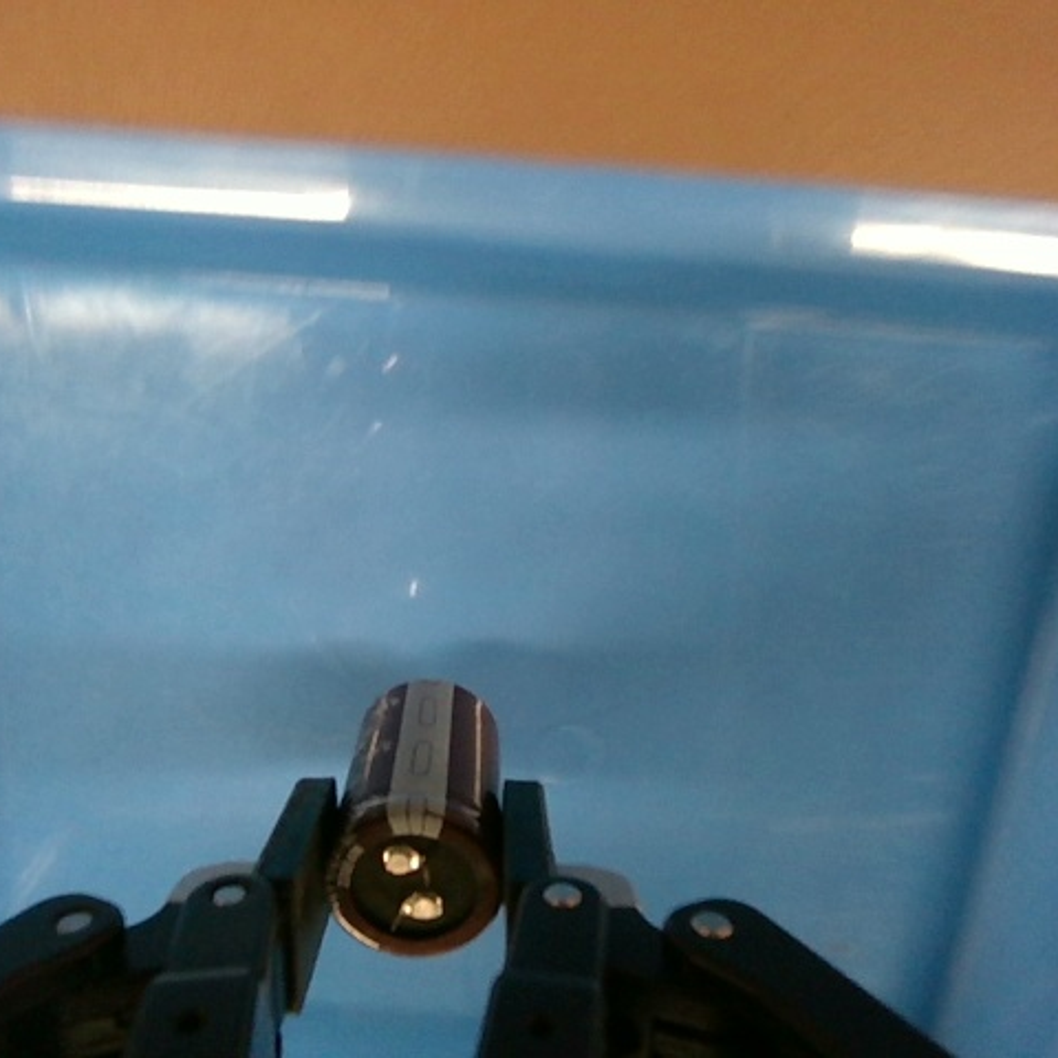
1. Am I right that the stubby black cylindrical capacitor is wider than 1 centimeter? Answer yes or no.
yes
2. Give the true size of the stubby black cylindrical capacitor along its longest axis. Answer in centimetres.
Estimated 5.0 centimeters.
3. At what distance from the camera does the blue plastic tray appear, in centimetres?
19.1 centimeters from the camera.
